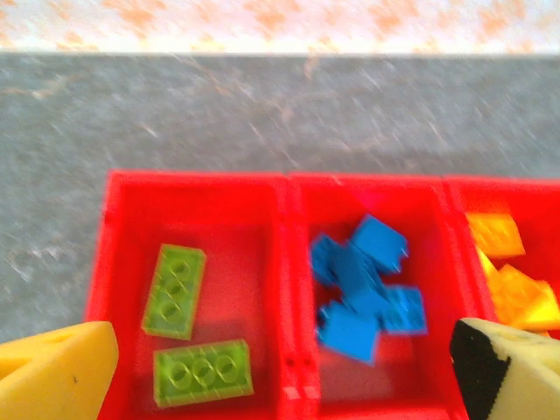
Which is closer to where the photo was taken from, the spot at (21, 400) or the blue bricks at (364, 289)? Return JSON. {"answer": "spot at (21, 400)"}
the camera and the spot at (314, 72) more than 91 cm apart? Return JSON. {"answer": false}
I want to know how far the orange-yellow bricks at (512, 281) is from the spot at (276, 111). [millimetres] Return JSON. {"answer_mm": 264}
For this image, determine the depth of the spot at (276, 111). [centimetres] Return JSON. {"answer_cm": 36.3}
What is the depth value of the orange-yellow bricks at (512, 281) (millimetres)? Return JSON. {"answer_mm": 276}
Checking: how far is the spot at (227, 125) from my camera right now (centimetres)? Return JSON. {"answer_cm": 34.8}
